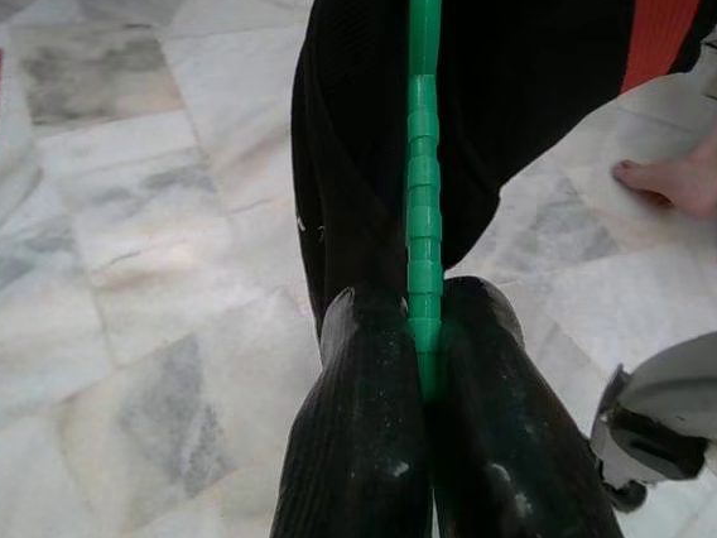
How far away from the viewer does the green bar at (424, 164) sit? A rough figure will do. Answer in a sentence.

That's 4 inches.

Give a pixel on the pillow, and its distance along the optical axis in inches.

The camera can't see the pillow from here.

